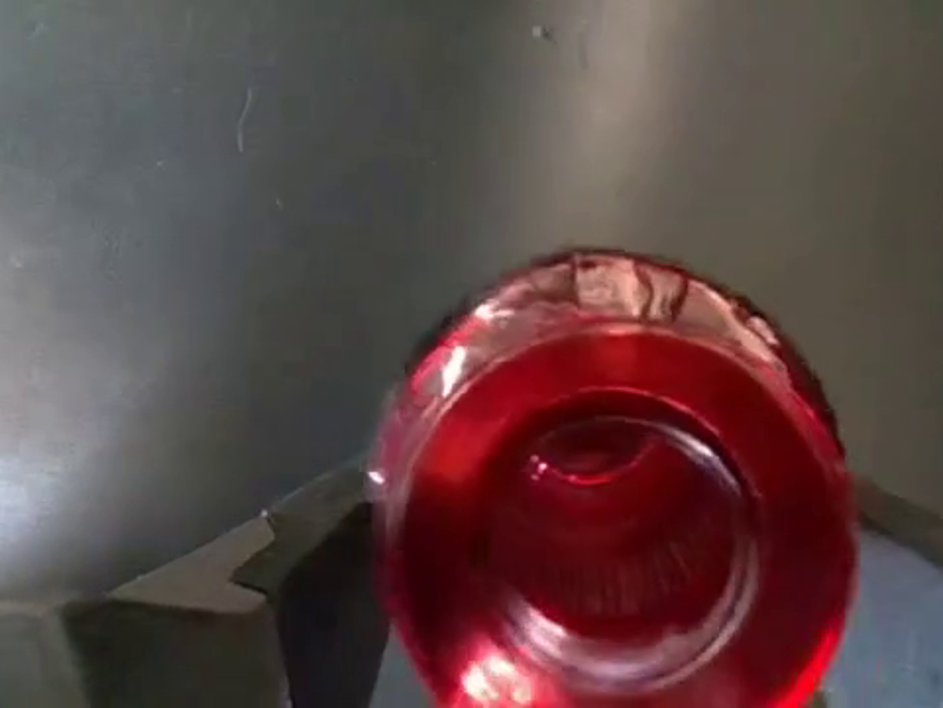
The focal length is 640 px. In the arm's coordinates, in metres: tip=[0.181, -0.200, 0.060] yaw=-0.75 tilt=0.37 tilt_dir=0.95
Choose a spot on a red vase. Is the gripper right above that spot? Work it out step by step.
Red vase: at (613, 490)
Going straight down, the gripper lands at: (593, 471)
Offset right in the picture ~ 0.001 m
Offset up in the picture ~ 0.001 m
Picture right, in the arm's axes = (cos(yaw), sin(yaw)) = (cos(-0.75), sin(-0.75)) = (0.732, -0.682)
Picture up, in the arm's axes = (-sin(yaw), cos(yaw)) = (0.682, 0.732)
Move = offset right * picture right + offset up * picture up = 0.001 * (0.732, -0.682) + 0.001 * (0.682, 0.732) = (0.001, 0.000) m
New position = tip + move = (0.181, -0.200) + (0.001, 0.000) = (0.182, -0.200) m
Distance to move = sqrt(0.001**2 + 0.000**2) = 0.001 m
Lined up (within 0.02 m)? 0.001 < 0.02, so yes
